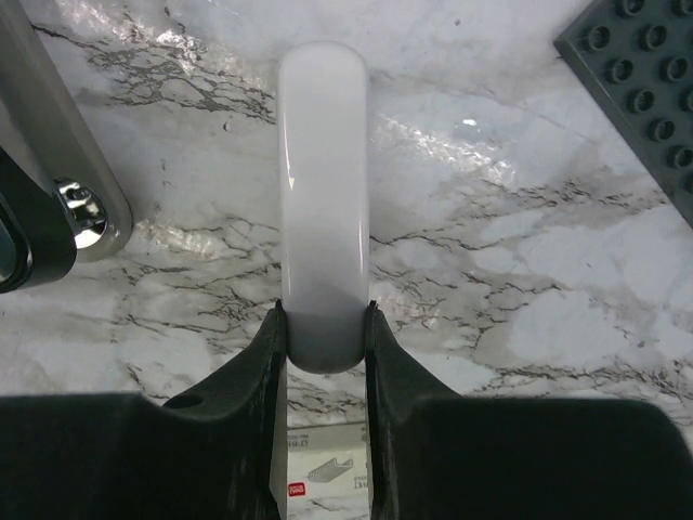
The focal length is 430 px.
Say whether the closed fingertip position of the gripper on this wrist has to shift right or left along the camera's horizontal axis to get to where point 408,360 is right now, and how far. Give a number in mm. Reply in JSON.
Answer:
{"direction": "right", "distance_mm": 20}

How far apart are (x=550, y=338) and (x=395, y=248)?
9.6 centimetres

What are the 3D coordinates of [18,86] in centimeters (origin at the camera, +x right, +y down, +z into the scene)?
(-11.4, -6.1, 14.5)

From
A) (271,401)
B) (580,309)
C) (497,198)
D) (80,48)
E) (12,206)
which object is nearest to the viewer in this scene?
(271,401)

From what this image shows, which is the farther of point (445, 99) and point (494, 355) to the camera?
point (494, 355)

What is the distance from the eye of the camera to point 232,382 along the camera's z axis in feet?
0.27

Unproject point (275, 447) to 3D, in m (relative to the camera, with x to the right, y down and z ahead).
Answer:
(-0.017, 0.042, 0.096)

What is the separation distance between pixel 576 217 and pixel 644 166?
1.42 inches

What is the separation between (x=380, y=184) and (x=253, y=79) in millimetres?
64

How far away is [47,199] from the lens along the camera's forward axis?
0.409ft

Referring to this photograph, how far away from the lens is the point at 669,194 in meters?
0.19

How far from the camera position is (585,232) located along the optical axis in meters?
0.20

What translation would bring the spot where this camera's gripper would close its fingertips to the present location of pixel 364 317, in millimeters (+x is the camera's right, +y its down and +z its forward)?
(11, -2, -12)

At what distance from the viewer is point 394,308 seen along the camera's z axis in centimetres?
19.9

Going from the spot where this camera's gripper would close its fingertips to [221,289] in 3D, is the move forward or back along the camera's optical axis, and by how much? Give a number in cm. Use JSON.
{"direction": "forward", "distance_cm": 3.9}

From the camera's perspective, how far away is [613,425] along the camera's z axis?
0.107 feet

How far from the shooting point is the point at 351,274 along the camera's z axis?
0.13m

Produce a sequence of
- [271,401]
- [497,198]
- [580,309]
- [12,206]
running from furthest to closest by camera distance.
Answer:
1. [580,309]
2. [497,198]
3. [12,206]
4. [271,401]

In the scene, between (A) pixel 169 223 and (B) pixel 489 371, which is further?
(B) pixel 489 371

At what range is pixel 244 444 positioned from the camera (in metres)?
0.07

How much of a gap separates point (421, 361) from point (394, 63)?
0.446 feet

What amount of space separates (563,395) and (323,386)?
129 millimetres

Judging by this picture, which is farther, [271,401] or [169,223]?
[169,223]

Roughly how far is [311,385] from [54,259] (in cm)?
12.5

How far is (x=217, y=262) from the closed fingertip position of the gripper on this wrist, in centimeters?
6.5

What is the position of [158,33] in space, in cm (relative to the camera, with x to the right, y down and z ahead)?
(-6.9, -8.3, 15.2)

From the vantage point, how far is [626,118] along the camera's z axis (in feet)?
0.56
